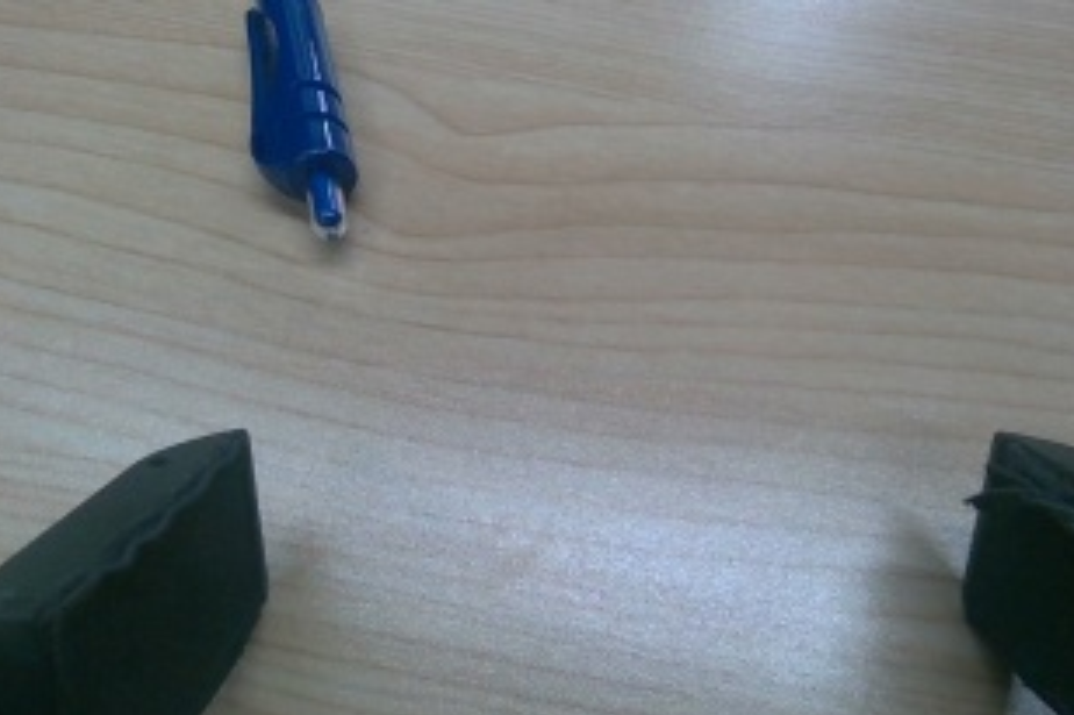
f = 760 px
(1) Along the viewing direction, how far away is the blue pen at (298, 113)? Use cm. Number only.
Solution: 12.3
